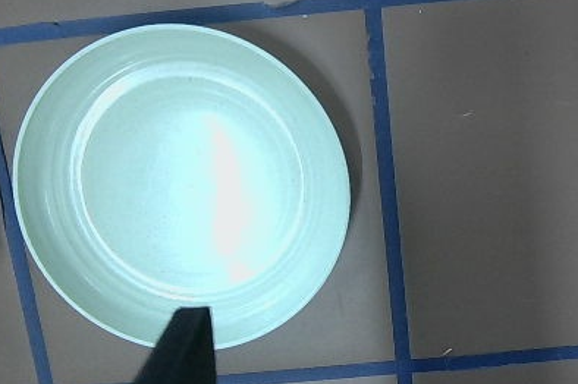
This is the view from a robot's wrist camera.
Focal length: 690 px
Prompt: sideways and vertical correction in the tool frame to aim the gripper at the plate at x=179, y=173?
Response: Left by 5.3 in; down by 1.1 in.

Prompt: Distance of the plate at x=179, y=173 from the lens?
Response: Around 16.6 in.

